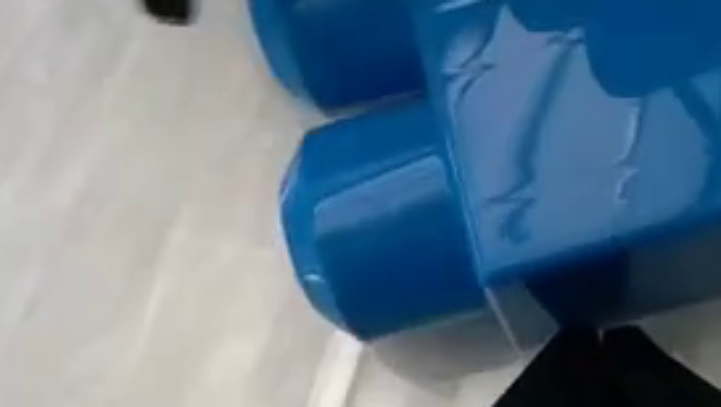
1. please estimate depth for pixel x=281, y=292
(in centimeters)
It's roughly 11.8 cm from the lens.
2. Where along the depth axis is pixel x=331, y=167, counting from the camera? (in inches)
Roughly 3.9 in.
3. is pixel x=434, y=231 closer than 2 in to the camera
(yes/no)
No.
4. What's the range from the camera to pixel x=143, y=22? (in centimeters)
The depth is 14.0 cm.
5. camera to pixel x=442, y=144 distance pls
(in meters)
About 0.094 m.
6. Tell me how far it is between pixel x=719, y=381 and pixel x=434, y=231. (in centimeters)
Looks like 4.1 cm.
